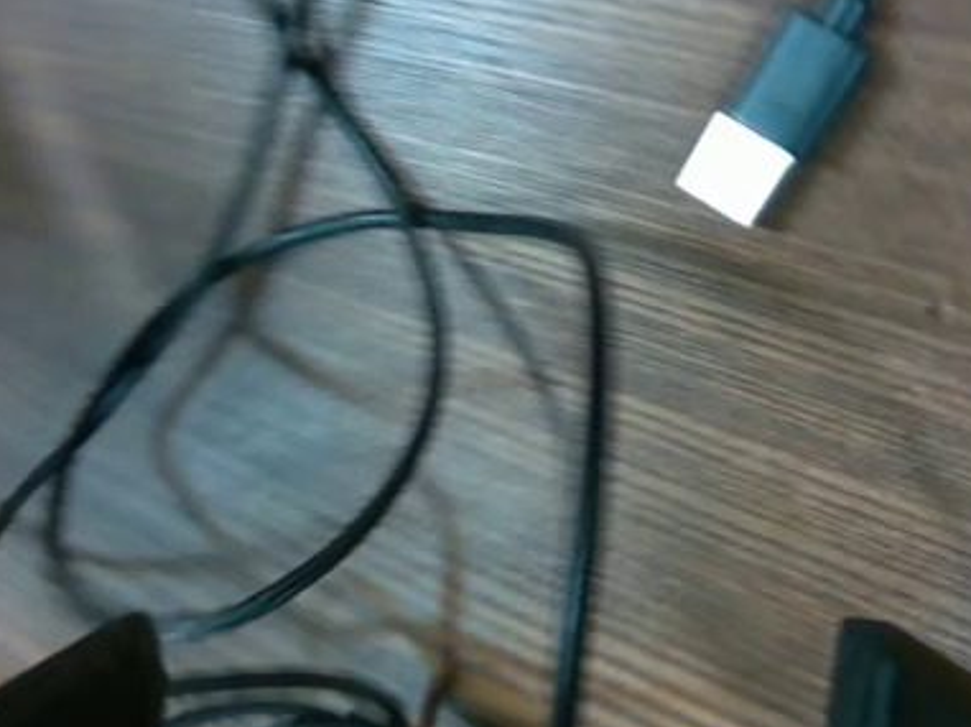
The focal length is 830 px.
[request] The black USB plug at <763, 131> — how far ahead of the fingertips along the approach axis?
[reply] approx. 51 millimeters
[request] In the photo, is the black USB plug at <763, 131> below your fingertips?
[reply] no
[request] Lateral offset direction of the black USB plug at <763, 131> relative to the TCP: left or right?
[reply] right
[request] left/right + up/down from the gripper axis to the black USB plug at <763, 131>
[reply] right 37 millimeters, up 51 millimeters
